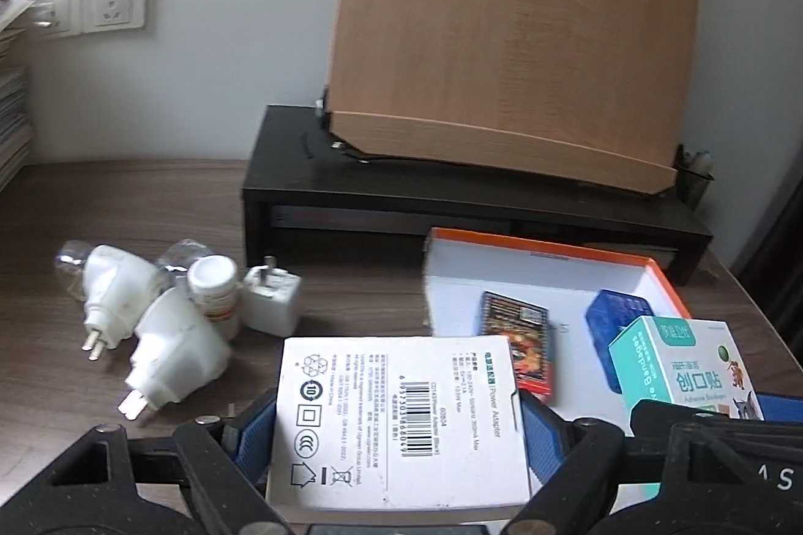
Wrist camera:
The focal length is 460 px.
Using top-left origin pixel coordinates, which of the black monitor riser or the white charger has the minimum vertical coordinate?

the black monitor riser

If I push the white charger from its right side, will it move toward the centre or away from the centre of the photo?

away from the centre

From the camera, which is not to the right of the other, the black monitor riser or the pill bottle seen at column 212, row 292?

the pill bottle

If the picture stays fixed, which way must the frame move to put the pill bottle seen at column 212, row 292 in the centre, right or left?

left

